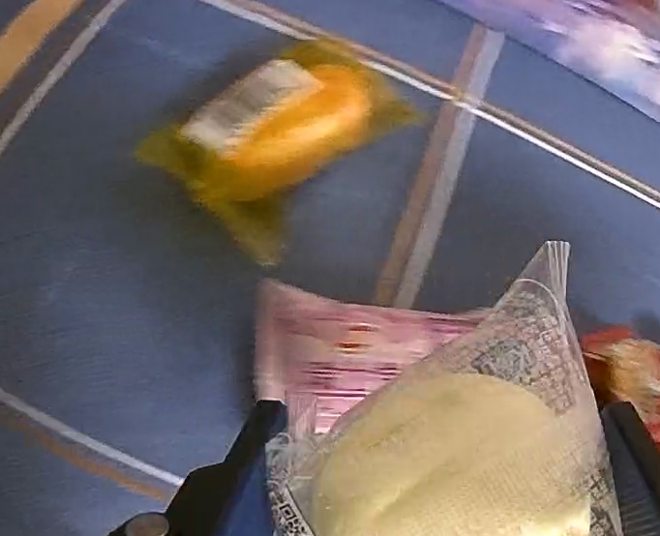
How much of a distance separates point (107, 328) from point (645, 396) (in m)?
0.217

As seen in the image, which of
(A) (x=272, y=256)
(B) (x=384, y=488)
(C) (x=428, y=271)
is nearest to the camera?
(B) (x=384, y=488)

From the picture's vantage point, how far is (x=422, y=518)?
0.099 m

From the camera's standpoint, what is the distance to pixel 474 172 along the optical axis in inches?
11.43

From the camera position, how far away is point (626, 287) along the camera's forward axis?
28.4cm

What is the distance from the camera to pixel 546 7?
0.311 metres

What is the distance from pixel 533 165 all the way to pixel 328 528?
250 mm

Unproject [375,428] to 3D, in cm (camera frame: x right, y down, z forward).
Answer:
(0.8, 3.0, 10.7)

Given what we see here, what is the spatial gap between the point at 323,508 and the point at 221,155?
155 mm

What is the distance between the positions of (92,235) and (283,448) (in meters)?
0.166

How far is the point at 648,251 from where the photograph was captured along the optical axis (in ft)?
0.972

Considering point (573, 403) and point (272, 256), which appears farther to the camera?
point (272, 256)

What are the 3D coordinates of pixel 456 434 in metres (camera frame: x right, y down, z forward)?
(0.022, 0.030, 0.102)

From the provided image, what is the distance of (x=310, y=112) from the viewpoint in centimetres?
23.5

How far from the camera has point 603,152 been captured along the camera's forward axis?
316 mm

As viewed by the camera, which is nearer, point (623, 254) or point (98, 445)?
point (98, 445)

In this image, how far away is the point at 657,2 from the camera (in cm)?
27.9

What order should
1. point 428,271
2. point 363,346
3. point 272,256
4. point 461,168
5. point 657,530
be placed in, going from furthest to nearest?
point 461,168, point 428,271, point 272,256, point 363,346, point 657,530

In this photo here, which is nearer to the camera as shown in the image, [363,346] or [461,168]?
[363,346]

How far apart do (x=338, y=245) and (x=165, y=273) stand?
7.6 centimetres

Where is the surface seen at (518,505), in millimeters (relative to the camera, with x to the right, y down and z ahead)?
(33, 44, 98)

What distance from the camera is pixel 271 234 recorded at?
0.775 feet

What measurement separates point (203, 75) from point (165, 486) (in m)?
0.189
